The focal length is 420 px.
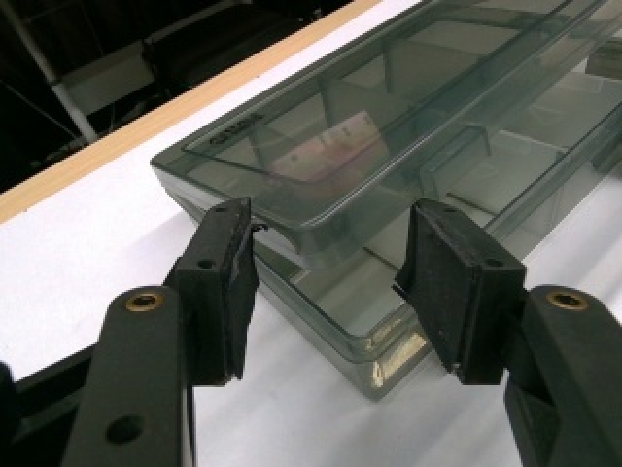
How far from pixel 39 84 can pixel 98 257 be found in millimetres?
1629

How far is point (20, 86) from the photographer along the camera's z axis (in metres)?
1.46

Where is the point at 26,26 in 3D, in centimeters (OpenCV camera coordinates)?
(-85.5, -62.1, 123.9)

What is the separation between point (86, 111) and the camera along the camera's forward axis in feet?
4.80

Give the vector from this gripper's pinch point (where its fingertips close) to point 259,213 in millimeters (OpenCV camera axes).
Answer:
(-22, -7, 2)

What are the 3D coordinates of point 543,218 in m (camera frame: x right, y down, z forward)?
(0.084, -0.005, 0.153)

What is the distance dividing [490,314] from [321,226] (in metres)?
0.04

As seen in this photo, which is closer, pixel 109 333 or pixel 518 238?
pixel 109 333

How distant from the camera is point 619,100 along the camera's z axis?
162 mm

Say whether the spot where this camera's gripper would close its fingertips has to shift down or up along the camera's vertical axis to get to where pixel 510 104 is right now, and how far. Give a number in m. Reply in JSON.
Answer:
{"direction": "up", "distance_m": 0.044}

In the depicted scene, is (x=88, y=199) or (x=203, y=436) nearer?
(x=203, y=436)

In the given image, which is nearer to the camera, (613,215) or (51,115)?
(613,215)

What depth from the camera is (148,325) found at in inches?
2.59

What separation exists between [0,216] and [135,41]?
1.43m

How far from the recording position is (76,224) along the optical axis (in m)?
0.25

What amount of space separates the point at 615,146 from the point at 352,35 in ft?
0.82

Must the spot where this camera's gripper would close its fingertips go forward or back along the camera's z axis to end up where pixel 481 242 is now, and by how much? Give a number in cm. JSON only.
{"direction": "back", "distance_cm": 2.9}

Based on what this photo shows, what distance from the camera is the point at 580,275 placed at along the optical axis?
153 millimetres

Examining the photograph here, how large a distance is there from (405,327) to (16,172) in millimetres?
1721

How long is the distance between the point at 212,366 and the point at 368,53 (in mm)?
198

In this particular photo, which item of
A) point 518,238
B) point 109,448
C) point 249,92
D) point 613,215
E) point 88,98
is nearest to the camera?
point 109,448

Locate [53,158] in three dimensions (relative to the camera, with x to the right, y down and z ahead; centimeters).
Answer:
(-107.0, -31.1, 172.2)

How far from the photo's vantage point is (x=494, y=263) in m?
0.07

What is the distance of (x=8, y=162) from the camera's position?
1.41 meters

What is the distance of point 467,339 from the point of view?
7.7cm

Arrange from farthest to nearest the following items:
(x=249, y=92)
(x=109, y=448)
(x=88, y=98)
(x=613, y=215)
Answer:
(x=88, y=98)
(x=249, y=92)
(x=613, y=215)
(x=109, y=448)

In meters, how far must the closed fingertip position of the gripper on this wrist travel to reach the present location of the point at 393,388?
0.06
